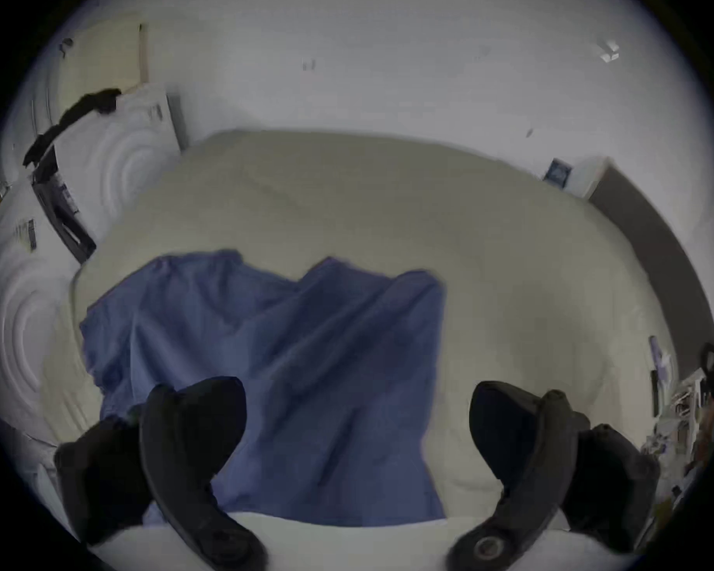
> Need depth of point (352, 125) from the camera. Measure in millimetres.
about 720 mm
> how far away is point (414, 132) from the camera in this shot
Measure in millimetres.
about 728 mm
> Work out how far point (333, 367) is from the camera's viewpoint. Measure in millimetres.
about 203 mm
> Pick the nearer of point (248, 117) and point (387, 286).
point (387, 286)
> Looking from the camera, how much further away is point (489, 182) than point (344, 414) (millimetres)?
about 337 mm
